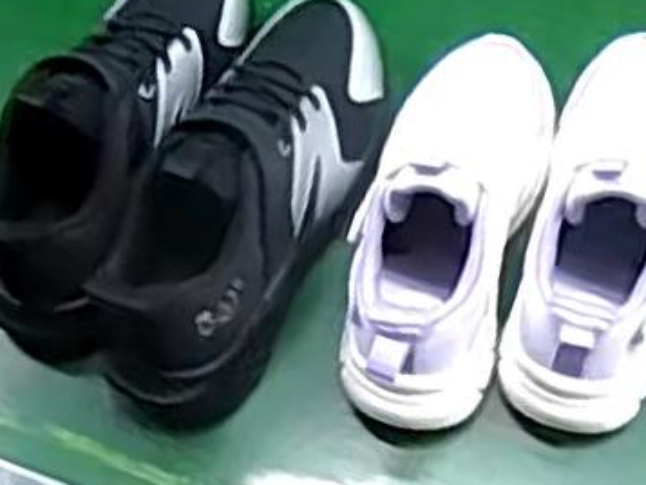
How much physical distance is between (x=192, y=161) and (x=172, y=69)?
0.350 ft

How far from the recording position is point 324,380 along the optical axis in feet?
2.25

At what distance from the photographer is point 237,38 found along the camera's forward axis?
2.444 feet

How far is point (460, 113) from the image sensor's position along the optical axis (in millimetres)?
702

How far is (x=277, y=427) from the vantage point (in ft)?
2.23

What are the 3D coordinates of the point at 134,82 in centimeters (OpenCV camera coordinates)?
(-10.0, -8.5, 66.4)

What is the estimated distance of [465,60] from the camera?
70.8cm

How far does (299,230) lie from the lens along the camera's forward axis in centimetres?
67.1

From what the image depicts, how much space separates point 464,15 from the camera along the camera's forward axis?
784mm

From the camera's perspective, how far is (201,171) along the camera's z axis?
605 millimetres

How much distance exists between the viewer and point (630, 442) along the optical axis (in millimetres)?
651

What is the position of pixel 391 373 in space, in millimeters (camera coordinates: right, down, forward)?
(32, 61, 584)

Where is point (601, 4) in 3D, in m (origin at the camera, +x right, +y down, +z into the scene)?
(0.174, -0.148, 0.776)
